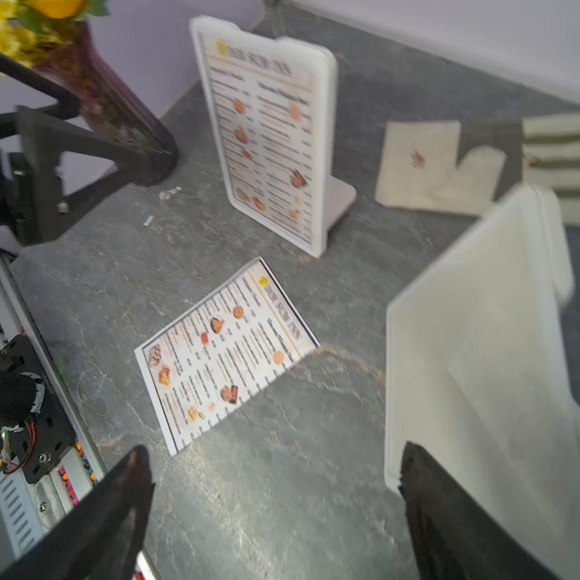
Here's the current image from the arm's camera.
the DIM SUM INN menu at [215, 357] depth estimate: 0.41 metres
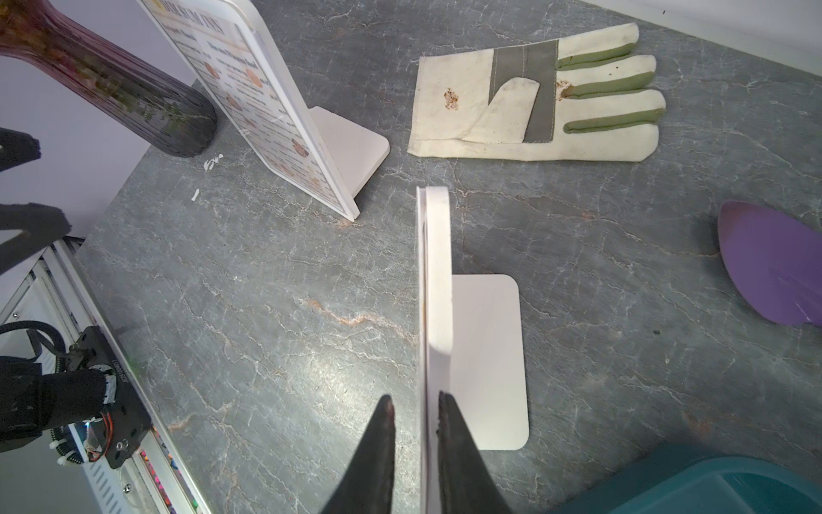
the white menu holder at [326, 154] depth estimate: 0.26 metres
